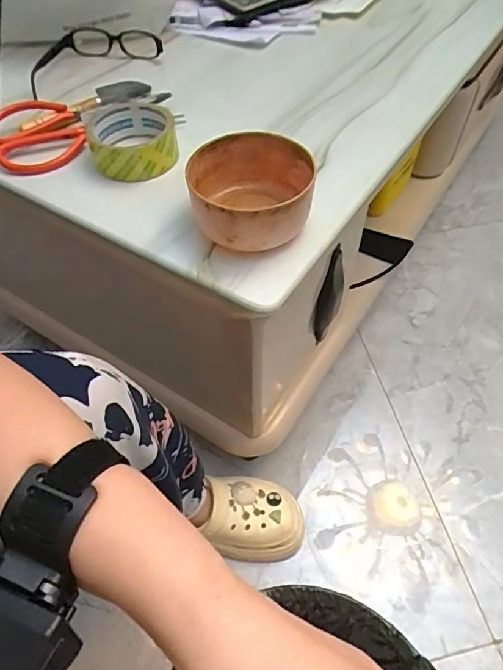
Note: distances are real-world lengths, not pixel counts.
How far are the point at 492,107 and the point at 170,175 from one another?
108.6 centimetres

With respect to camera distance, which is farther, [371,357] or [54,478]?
[371,357]

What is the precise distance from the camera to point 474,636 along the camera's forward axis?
0.663 metres

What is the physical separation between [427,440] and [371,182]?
0.528m

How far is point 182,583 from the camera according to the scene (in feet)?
0.636

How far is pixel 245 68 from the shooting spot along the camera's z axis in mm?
631

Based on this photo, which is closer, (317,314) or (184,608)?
(184,608)

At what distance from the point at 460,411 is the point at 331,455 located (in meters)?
0.262

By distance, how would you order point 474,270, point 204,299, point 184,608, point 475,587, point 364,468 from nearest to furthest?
1. point 184,608
2. point 204,299
3. point 475,587
4. point 364,468
5. point 474,270

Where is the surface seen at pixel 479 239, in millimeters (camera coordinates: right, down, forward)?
(550, -231, 1129)

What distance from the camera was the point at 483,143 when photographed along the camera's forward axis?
1.323 m

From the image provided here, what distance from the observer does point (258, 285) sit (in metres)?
0.396

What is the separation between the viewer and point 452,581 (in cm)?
70.4

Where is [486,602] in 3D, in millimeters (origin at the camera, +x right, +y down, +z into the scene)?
(345, 393, 686)

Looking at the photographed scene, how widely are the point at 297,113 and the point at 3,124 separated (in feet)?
1.093

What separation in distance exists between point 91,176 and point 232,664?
44.2 centimetres

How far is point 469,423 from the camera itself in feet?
2.799

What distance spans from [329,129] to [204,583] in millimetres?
491

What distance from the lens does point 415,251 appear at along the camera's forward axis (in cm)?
109.8

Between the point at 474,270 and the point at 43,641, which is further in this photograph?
the point at 474,270

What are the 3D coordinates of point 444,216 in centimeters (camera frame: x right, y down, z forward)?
(48.0, -29.5, 116.3)

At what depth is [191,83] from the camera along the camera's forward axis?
637 millimetres

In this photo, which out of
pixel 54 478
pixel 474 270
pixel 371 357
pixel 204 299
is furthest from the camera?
pixel 474 270
